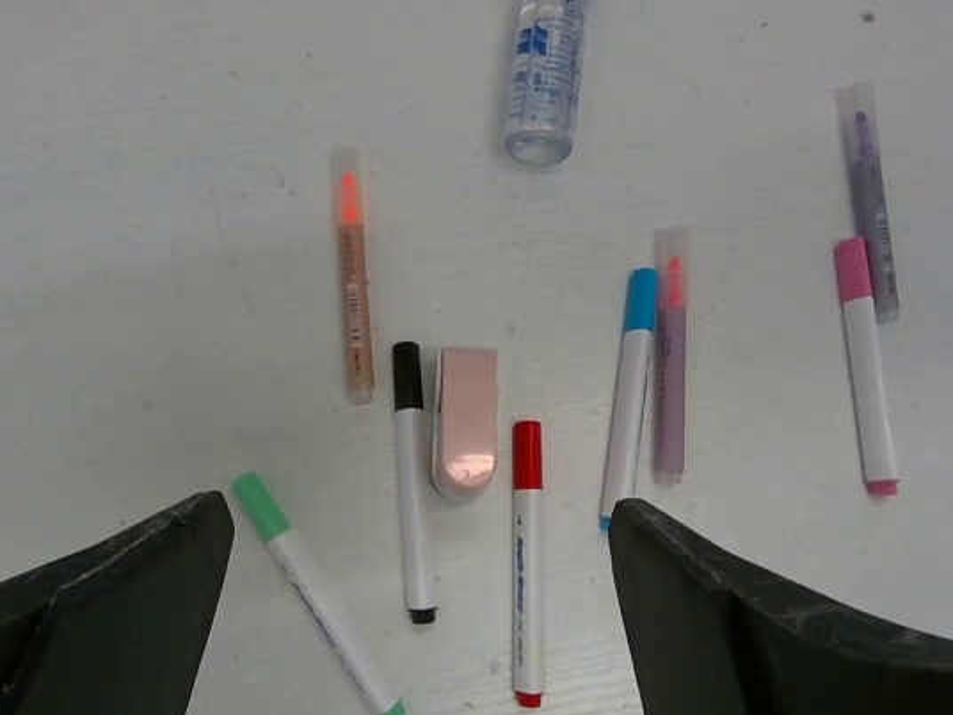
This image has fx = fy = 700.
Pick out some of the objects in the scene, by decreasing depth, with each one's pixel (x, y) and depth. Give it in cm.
- purple highlighter: [674, 242]; 33.0 cm
- pink marker: [856, 289]; 32.8 cm
- blue marker: [644, 285]; 32.2 cm
- orange highlighter: [351, 217]; 31.8 cm
- clear plastic bottle: [548, 61]; 31.1 cm
- black marker: [411, 422]; 30.8 cm
- red marker: [528, 641]; 30.1 cm
- pink highlighter: [464, 433]; 27.8 cm

